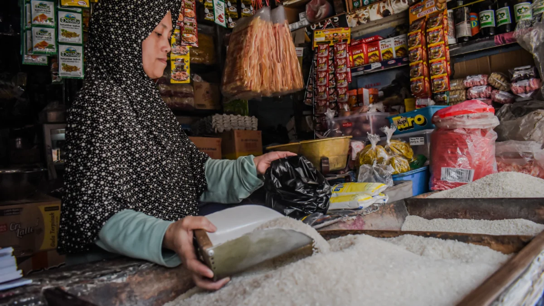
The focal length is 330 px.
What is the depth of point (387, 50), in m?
3.301
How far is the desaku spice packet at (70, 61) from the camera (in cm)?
274.8
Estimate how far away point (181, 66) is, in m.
2.898
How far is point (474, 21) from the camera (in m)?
2.750
